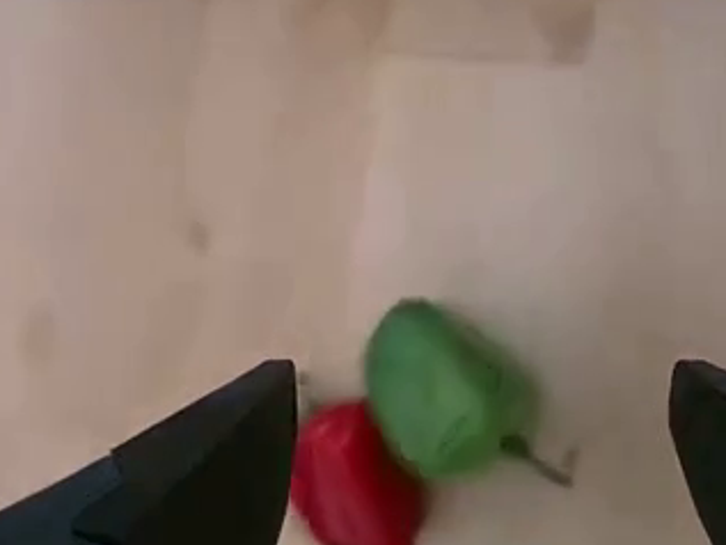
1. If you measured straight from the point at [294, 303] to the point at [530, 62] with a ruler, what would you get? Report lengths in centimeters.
Looks like 7.8 centimeters.
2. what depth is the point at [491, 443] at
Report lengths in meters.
It's 0.139 meters away.
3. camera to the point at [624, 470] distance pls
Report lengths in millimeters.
153 millimeters or so.
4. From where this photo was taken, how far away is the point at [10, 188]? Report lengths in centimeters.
The point at [10, 188] sits about 20.9 centimeters away.
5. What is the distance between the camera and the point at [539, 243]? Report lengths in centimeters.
Somewhere near 16.1 centimeters.
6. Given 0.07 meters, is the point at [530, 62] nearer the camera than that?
no
